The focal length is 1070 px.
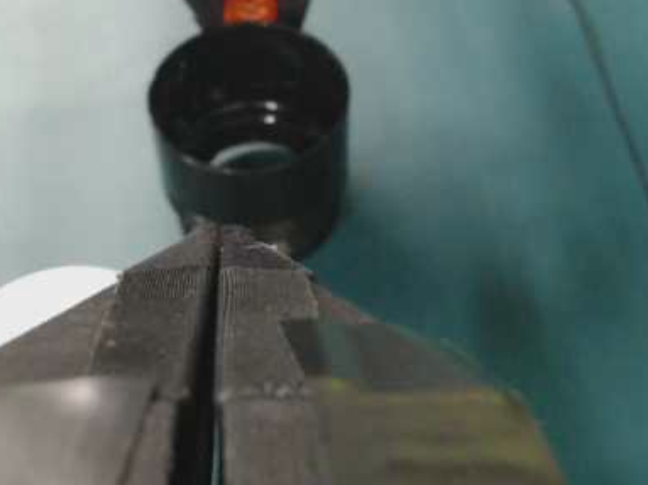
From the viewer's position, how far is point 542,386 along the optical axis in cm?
37.3

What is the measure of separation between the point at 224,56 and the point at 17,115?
0.125 metres

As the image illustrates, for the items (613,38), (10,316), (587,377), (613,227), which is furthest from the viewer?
(613,38)

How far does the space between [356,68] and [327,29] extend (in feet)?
0.093

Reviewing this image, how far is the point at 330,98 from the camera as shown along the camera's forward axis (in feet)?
1.262

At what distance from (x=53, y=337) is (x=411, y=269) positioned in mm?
326

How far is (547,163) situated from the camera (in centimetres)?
43.1

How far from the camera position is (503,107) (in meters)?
0.450

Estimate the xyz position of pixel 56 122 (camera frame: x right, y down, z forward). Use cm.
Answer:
(-11.7, -5.3, 46.2)

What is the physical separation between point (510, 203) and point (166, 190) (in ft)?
0.443

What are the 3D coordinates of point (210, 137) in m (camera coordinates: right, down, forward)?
(-0.044, -0.041, 0.410)

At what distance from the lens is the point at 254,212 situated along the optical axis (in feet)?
1.204

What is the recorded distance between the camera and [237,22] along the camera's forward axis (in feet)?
1.253

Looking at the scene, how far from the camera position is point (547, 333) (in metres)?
0.385

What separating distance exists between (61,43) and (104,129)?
2.43 inches

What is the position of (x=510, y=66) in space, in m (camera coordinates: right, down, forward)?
(0.080, -0.076, 0.463)

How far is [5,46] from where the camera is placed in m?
0.493

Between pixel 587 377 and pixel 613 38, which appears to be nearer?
pixel 587 377

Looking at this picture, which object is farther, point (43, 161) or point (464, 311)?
point (43, 161)

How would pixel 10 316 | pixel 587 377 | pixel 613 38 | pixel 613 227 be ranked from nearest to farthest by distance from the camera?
1. pixel 10 316
2. pixel 587 377
3. pixel 613 227
4. pixel 613 38

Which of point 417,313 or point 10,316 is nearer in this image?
point 10,316

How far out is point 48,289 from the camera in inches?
12.99

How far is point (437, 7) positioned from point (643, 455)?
9.00 inches
